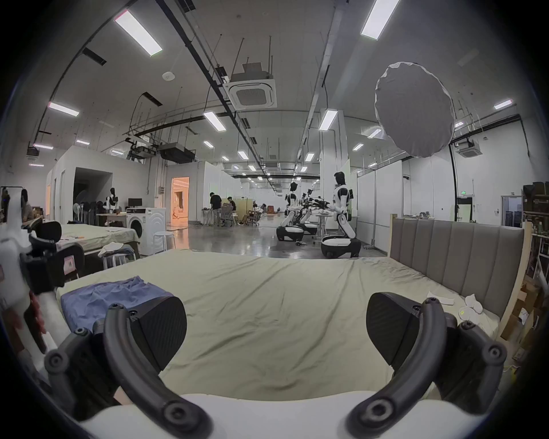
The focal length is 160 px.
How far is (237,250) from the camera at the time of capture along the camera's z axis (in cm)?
342.4

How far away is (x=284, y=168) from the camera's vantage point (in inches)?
365.77

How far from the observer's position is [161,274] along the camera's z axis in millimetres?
752

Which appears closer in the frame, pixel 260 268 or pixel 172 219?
pixel 260 268

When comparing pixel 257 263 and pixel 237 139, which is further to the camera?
pixel 237 139

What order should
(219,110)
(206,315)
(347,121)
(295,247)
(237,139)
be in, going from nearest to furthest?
(206,315) → (295,247) → (219,110) → (347,121) → (237,139)

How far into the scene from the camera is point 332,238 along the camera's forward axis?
9.573 ft

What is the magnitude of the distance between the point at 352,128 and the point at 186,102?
7.700m

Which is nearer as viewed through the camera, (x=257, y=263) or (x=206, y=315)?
(x=206, y=315)

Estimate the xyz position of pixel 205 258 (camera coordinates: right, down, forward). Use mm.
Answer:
(-527, 296, 1149)

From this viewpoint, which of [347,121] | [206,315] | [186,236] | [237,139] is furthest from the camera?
[237,139]

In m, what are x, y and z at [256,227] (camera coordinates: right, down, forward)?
(-0.814, 0.372, 7.317)

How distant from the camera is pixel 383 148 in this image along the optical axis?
785.8 cm

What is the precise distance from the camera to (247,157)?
813.8cm

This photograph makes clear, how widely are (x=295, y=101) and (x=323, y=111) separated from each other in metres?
1.368

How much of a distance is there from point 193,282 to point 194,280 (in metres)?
0.020

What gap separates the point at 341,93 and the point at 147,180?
374.41 inches

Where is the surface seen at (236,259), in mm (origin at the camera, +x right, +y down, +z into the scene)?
(-282, 301, 1182)

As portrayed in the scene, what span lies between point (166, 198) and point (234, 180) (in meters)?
3.887

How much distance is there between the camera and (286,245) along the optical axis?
153.05 inches

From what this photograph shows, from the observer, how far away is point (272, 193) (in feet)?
28.947

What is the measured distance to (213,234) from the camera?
542.1 centimetres

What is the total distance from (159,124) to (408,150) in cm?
938.0
